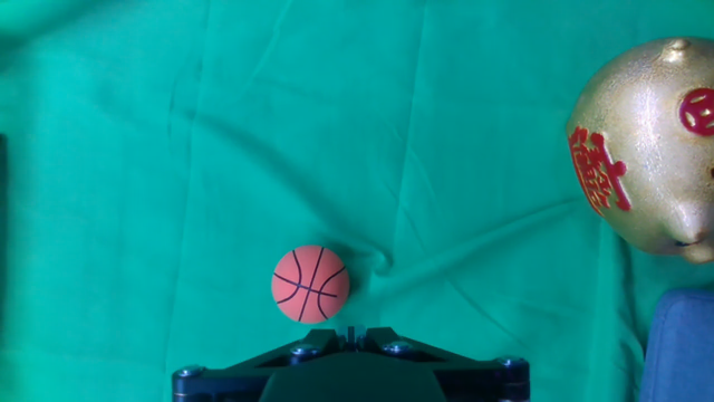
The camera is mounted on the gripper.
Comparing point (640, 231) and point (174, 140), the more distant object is point (174, 140).
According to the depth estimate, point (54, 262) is 41.7 centimetres from the camera.
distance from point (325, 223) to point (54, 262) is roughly 22.5 centimetres
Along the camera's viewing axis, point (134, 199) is 41.8 centimetres out.
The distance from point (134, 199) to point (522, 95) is 33.2 centimetres.
